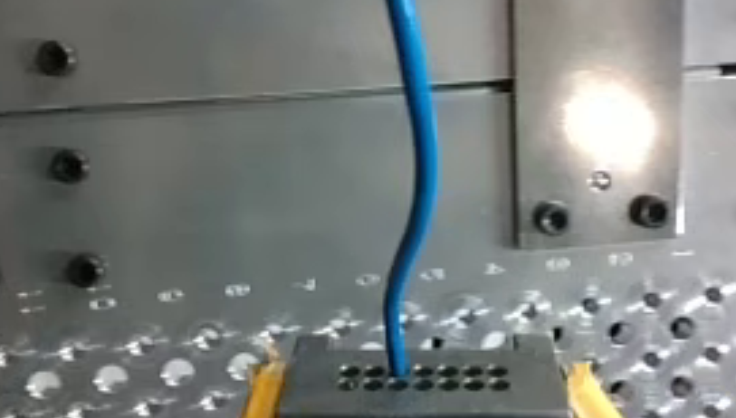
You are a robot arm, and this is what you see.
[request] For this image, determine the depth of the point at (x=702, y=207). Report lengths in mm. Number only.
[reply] 253
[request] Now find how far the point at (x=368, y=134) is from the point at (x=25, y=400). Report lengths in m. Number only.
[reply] 0.133
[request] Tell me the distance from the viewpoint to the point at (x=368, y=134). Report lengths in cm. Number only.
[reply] 24.6
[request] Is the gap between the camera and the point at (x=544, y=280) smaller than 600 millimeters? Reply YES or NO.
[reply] YES.
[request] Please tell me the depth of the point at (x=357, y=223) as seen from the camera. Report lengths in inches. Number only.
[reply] 9.8
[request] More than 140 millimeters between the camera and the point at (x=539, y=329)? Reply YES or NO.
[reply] YES.
